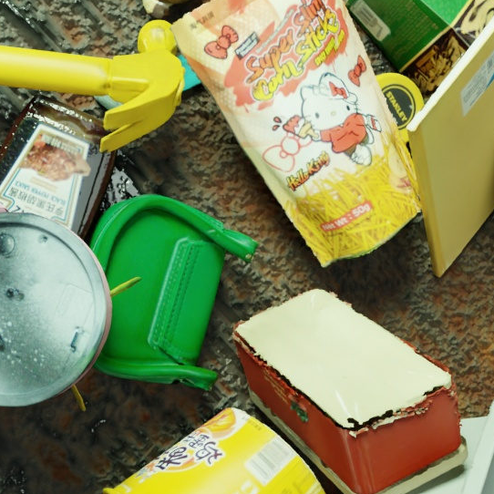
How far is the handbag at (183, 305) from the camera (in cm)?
59.5
